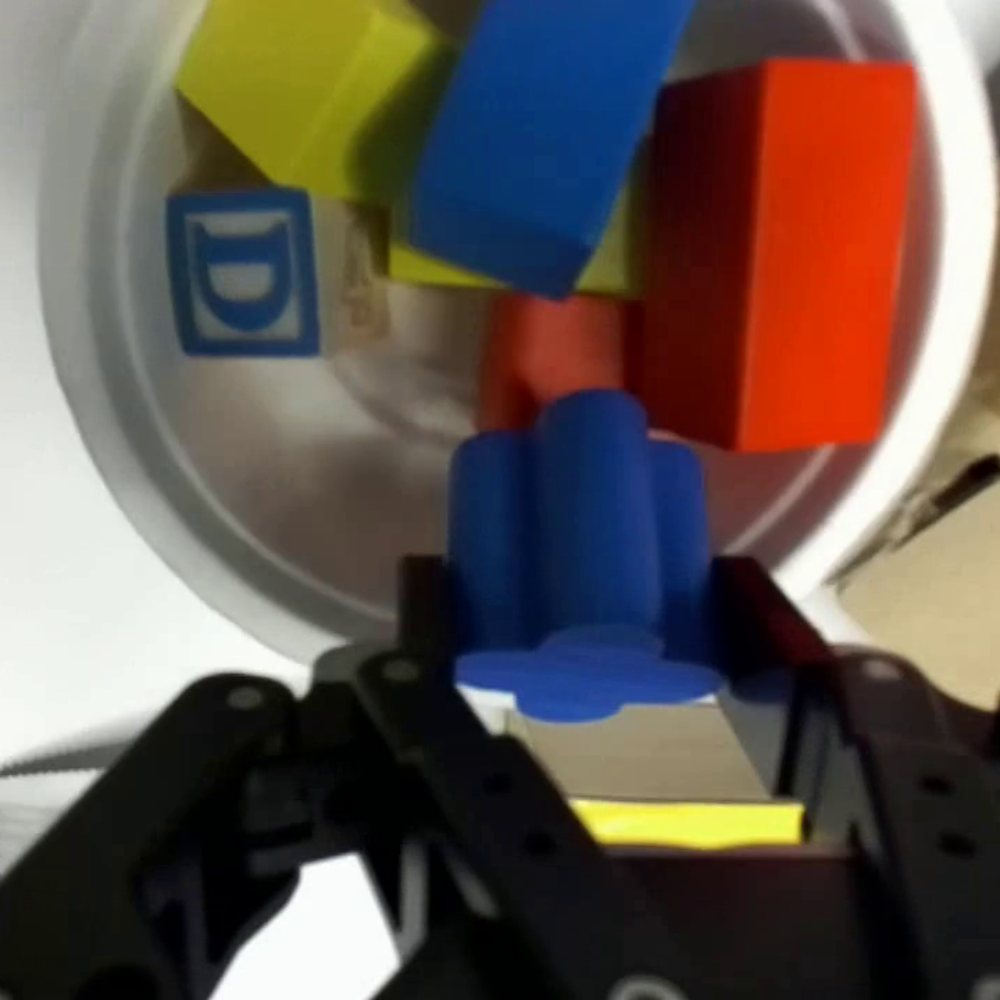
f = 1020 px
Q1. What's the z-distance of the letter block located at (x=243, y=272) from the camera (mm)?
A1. 169

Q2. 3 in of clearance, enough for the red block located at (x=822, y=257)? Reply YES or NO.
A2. YES.

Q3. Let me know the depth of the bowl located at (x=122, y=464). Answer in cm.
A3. 17.7

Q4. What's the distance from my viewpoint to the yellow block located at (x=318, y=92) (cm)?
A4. 15.8

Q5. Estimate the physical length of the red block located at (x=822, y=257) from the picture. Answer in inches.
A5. 2.3

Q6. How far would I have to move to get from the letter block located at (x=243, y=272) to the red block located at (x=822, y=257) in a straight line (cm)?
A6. 9.3

